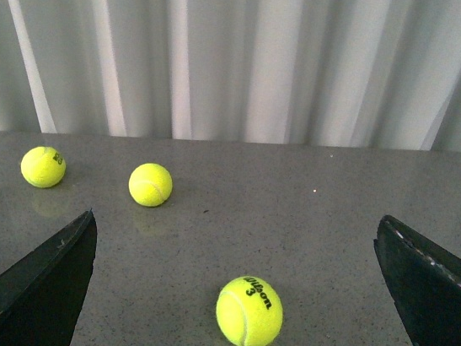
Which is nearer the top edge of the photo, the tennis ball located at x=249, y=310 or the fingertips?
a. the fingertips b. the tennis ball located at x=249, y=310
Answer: a
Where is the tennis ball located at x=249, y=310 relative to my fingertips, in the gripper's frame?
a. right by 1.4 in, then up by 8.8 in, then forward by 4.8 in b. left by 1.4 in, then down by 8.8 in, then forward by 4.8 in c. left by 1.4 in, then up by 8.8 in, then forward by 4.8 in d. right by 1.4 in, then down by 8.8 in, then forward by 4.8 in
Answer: d
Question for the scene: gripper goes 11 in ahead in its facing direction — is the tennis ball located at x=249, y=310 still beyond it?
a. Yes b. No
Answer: b
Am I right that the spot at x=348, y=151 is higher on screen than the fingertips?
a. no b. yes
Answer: b
